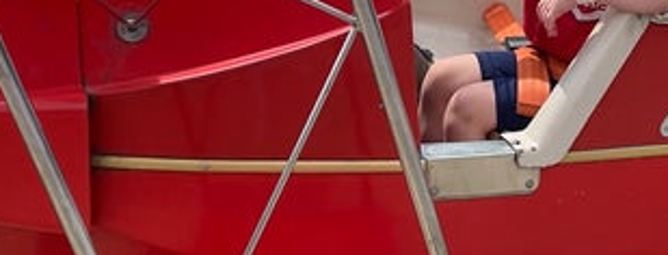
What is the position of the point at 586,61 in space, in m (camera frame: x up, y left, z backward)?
(0.09, -0.36, -1.84)

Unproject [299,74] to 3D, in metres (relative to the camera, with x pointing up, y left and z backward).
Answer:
(0.07, 0.04, -1.68)

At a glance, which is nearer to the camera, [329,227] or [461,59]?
[329,227]

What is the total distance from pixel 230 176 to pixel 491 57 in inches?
22.0

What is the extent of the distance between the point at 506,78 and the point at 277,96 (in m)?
0.48

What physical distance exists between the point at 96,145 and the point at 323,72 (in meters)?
0.31

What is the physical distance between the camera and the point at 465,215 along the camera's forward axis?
6.00 feet

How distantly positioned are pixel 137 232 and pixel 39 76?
26 centimetres

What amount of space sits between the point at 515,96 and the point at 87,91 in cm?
68

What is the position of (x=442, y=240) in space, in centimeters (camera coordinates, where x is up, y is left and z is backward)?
(-14, -13, -155)

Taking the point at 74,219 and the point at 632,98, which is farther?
the point at 632,98

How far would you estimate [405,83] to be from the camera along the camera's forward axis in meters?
1.75

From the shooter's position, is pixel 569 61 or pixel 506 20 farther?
pixel 506 20

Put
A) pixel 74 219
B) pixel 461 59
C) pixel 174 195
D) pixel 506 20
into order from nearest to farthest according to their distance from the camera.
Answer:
pixel 74 219, pixel 174 195, pixel 461 59, pixel 506 20

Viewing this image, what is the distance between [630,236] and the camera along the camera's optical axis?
6.33ft

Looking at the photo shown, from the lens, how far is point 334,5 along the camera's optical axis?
5.65 ft

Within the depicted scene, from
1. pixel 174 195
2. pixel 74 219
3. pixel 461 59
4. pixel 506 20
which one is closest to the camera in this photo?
pixel 74 219

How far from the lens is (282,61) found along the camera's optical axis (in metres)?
1.67

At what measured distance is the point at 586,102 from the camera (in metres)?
1.82

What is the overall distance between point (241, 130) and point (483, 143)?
36 cm

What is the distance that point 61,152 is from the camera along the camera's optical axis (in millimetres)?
1623

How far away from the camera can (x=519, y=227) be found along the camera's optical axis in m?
1.86

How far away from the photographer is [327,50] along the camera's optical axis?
5.48 feet
